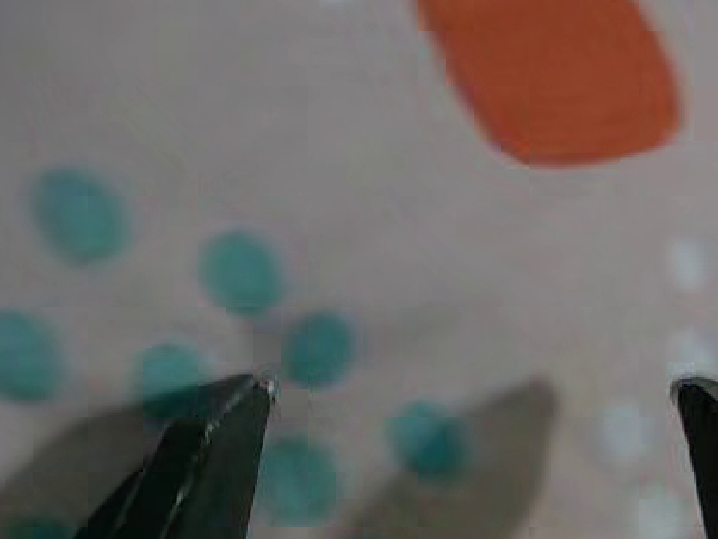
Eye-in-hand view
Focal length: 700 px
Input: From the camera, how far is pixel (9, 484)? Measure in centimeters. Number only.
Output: 10.5
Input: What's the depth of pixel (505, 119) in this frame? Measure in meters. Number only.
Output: 0.132
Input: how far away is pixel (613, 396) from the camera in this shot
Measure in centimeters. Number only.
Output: 12.9
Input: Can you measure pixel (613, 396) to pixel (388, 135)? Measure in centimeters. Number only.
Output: 6.5
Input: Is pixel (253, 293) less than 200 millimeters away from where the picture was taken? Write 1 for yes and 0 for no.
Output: 1
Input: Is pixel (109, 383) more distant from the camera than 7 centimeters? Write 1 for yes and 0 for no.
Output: 1
